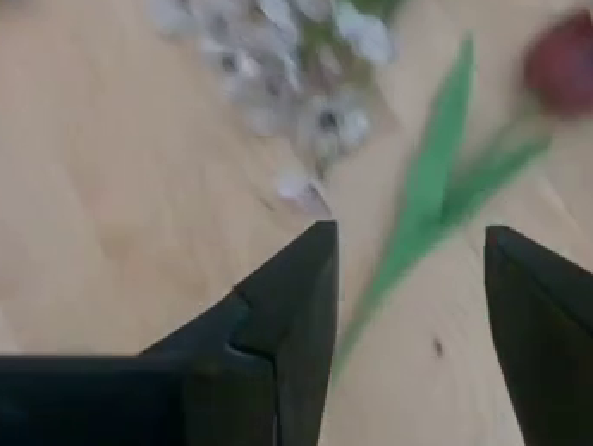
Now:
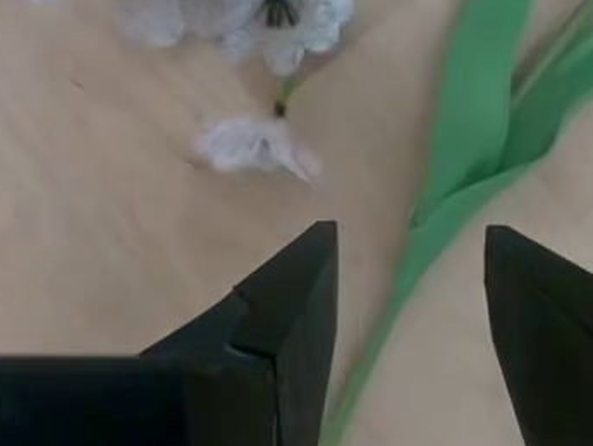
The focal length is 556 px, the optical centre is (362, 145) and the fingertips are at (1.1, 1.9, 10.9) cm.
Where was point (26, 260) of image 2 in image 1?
[151, 251]
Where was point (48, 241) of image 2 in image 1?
[167, 240]
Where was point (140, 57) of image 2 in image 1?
[247, 139]
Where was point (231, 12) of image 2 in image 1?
[301, 120]
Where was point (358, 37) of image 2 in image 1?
[368, 144]
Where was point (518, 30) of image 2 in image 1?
[452, 149]
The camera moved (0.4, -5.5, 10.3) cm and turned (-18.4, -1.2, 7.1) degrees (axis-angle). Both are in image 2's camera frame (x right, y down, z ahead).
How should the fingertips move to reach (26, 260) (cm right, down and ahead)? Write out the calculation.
In image 1: (151, 251)
Lens distortion: small
Corrected for the turn = (151, 251) rotated by (18.4, 1.2, -7.1) degrees = (171, 95)
Disparity in y = 95 − 260 = -165 px
Pixels from centre = 95 − 145 = -50 px
Depth = (focal length × move down − pixels from centre × move ahead) / disparity = (556 × (-5.5) − (-50) × 10.3) / (-165) = (-3058 − (-515)) / (-165) = -2543 / (-165) = 15.4 cm
Right of the camera = (x − centre x) × depth / focal length = (26 − 362) × 15.4 / 556 = -9.3 cm
Down from the camera = (y − centre y) × depth / focal length = (260 − 145) × 15.4 / 556 = 3.2 cm
From the fingertips = (right, down, depth) − fingertips = (-9.3, 3.2, 15.4) − (1.1, 1.9, 10.9) = (-10.4, 1.3, 4.5) cm
Would closing now pinch that exact spot? no
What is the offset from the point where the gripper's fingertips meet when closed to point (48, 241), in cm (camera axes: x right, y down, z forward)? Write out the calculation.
In image 1: (167, 240)
Lens distortion: small
Corrected for the turn = (167, 240) rotated by (18.4, 1.2, -7.1) degrees = (184, 83)
Disparity in y = 83 − 241 = -158 px
Pixels from centre = 83 − 145 = -62 px
Depth = (focal length × move down − pixels from centre × move ahead) / disparity = (556 × (-5.5) − (-62) × 10.3) / (-158) = (-3058 − (-638.6)) / (-158) = -2419.4 / (-158) = 15.3 cm
Right of the camera = (x − centre x) × depth / focal length = (48 − 362) × 15.3 / 556 = -8.6 cm
Down from the camera = (y − centre y) × depth / focal length = (241 − 145) × 15.3 / 556 = 2.6 cm
From the fingertips = (right, down, depth) − fingertips = (-8.6, 2.6, 15.3) − (1.1, 1.9, 10.9) = (-9.7, 0.7, 4.4) cm
Would closing now pinch that exact spot? no
